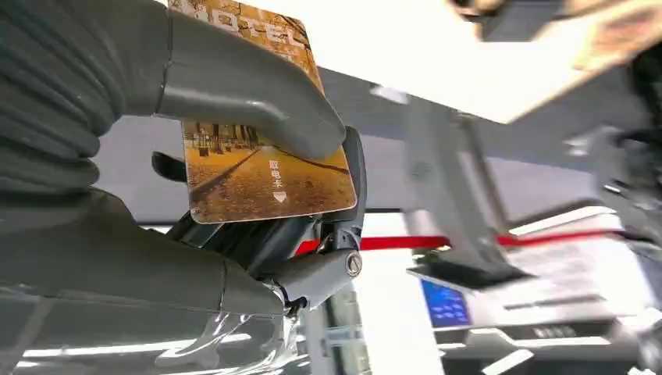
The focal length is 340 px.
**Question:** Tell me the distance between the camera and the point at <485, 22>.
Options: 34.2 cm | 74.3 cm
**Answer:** 34.2 cm

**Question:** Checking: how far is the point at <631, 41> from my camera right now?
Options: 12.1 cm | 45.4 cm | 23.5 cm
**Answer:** 45.4 cm

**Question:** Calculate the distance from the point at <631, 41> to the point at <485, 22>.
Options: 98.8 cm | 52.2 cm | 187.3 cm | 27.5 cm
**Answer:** 27.5 cm

